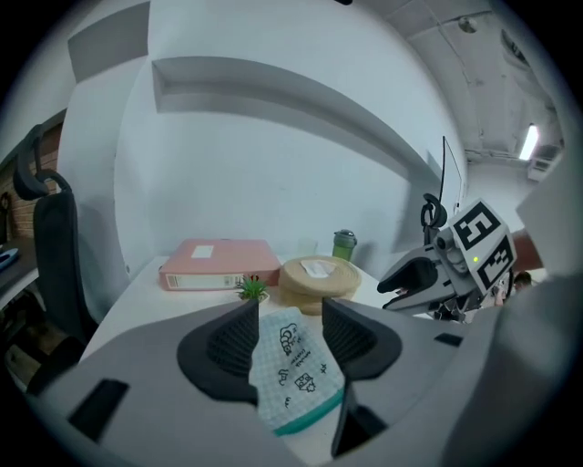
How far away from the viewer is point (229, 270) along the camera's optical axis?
1.063 ft

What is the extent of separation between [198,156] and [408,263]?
0.715 metres

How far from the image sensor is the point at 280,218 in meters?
0.645

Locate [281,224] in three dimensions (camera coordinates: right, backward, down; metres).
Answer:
(-0.047, -0.656, -0.032)

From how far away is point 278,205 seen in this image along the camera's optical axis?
627 millimetres

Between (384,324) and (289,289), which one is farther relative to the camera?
(289,289)

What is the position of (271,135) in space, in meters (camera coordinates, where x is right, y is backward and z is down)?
(-0.086, -0.527, -0.419)

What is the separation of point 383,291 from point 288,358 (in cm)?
17.7

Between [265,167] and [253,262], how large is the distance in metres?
0.407

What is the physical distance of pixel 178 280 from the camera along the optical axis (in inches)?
10.80

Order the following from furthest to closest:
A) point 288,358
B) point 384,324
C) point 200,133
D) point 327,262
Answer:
point 200,133, point 327,262, point 288,358, point 384,324

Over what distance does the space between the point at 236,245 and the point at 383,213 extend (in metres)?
1.017

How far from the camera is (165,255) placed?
0.494 meters

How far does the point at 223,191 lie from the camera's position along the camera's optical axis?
0.526 m

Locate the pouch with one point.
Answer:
(296,369)

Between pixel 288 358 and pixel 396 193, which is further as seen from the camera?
pixel 396 193

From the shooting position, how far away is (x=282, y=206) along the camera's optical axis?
0.636 meters

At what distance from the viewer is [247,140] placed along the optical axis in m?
0.501
